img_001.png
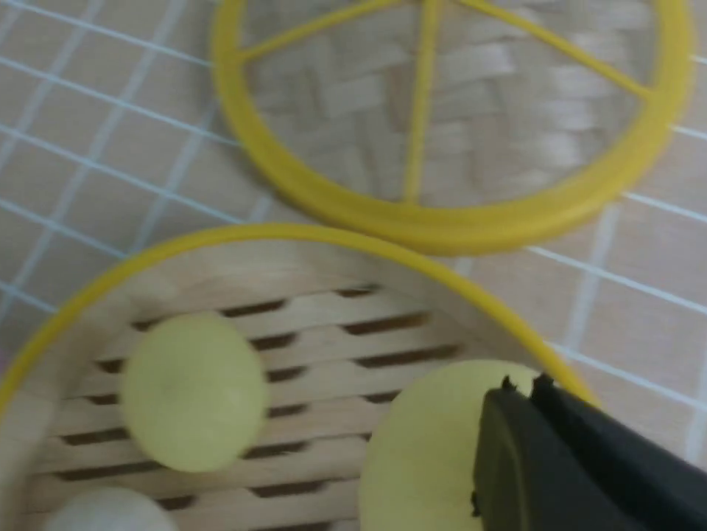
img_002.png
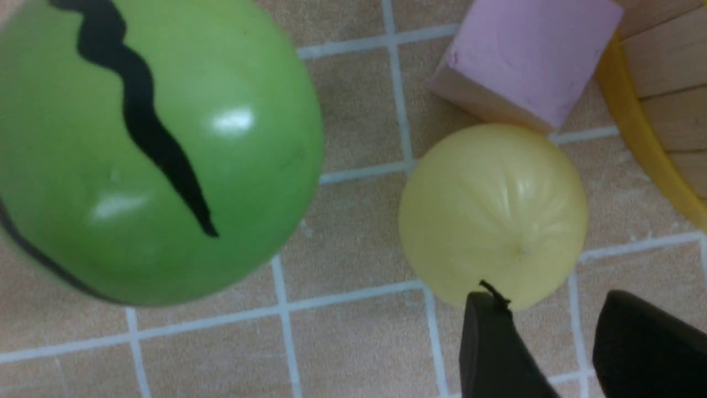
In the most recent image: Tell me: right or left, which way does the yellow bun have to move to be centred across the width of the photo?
Left.
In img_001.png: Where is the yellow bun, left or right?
Left.
